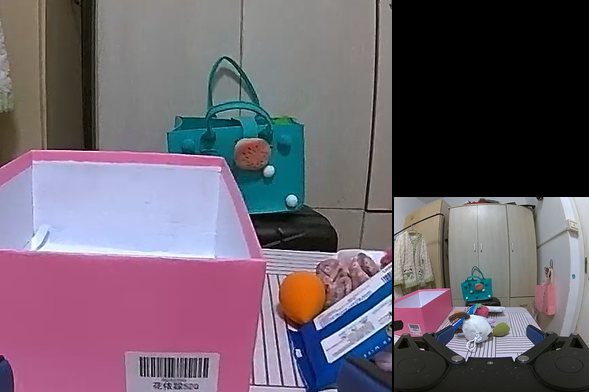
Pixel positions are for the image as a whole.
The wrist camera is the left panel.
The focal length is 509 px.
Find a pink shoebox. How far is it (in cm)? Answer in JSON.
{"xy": [83, 326], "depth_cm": 26.2}
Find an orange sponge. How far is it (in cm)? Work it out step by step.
Location: (302, 295)
Endpoints: (278, 299), (326, 299)
Span in the image = 326 - 278 = 48 px
Physical span: about 4.1 cm
Distance from the camera = focal length * physical span / span in the image = 509 * 4.1 / 48 = 43.5 cm
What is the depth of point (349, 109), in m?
1.213
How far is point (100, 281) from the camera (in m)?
0.252
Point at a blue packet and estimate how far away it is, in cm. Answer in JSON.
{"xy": [368, 316], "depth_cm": 33.8}
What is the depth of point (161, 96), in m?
1.212
